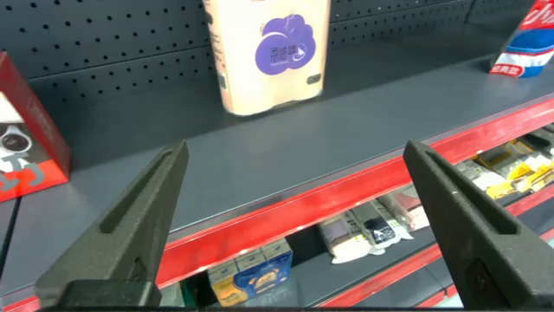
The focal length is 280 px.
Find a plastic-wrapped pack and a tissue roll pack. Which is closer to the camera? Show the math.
Plastic-wrapped pack: at (351, 246), depth ~ 66.3 cm
Tissue roll pack: at (268, 33), depth ~ 34.0 cm
Comparison: 34.0 < 66.3
Closer: tissue roll pack
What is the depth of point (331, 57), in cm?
53.8
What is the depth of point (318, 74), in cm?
41.3
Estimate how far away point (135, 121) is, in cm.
40.1
